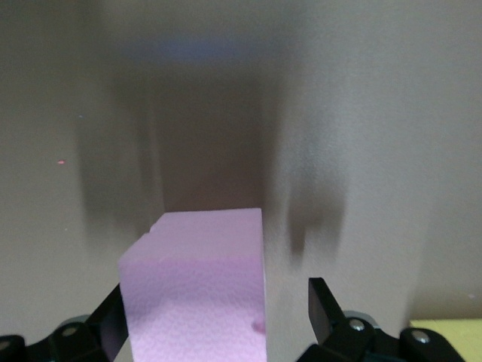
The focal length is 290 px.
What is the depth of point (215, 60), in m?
0.147
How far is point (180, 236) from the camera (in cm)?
13.1
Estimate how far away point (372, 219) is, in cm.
16.3
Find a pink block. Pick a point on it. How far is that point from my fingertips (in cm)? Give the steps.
Where the fingertips would meet: pixel (223, 288), depth ≈ 16.4 cm
Pink block: pixel (193, 278), depth ≈ 10.9 cm
Forward = object depth − fingertip depth = 10.9 − 16.4 = -5.5 cm
Right of the fingertips ≈ -0.8 cm
Down from the fingertips ≈ -2.4 cm
Total distance = √(forward² + right² + down²) = √((-5.5)² + (-0.8)² + (-2.4)²) = 6.1 cm
